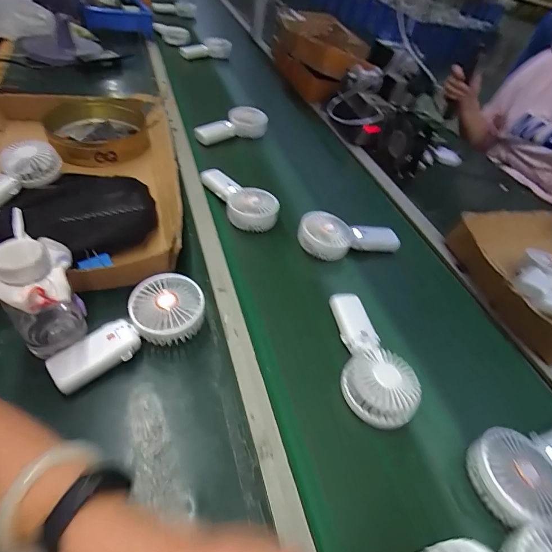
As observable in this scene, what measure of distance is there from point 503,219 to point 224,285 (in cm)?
57.9

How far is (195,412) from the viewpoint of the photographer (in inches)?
15.62

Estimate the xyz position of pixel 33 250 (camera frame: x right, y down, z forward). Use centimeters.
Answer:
(-22.6, -2.4, 32.5)

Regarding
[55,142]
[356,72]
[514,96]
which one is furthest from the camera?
[514,96]

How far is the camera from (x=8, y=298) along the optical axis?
0.311 metres

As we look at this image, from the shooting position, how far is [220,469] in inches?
14.25

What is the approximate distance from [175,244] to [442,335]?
496 millimetres

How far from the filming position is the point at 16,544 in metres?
0.238

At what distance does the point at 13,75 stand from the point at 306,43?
2.632 ft

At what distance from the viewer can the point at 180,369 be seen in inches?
16.87

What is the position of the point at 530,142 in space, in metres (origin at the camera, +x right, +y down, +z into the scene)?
(0.704, -0.369, 1.010)

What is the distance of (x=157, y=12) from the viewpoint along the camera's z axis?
1297 mm

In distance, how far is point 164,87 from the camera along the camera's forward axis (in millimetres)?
942

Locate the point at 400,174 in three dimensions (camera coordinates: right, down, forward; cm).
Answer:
(29.5, -24.0, 85.6)

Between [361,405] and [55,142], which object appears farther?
[55,142]

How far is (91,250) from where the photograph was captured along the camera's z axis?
0.480 m

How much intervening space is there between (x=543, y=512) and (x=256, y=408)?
299 millimetres

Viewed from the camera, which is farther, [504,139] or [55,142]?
[504,139]

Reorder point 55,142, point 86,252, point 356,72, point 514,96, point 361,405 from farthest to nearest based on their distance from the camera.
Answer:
point 514,96
point 356,72
point 55,142
point 86,252
point 361,405

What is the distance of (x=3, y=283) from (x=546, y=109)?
4.195ft

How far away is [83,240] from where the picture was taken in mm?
458

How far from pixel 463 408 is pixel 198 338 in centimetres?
45.6

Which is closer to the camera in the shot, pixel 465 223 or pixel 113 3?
pixel 465 223
